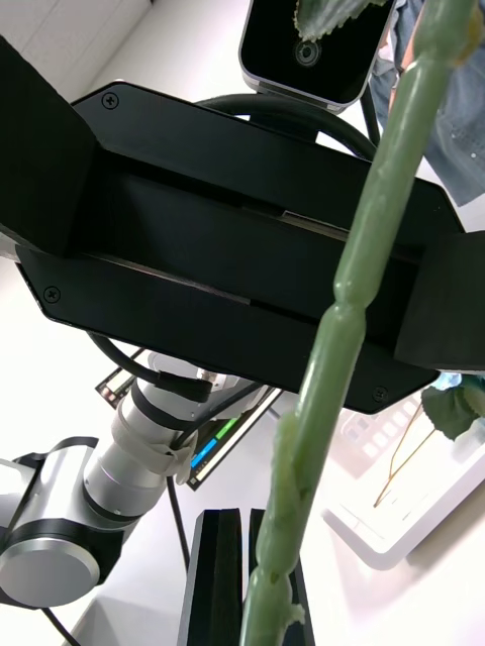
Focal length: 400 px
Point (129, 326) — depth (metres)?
Depth: 0.103 metres.
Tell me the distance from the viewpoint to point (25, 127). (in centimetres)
I'd estimate 7.3 centimetres.
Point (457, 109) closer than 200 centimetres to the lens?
Yes
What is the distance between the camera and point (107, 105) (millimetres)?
Approximately 100 millimetres.
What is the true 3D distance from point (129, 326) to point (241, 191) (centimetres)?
It's about 4.5 centimetres.
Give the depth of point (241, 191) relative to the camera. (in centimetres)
Point (241, 191) sits about 10.1 centimetres away.
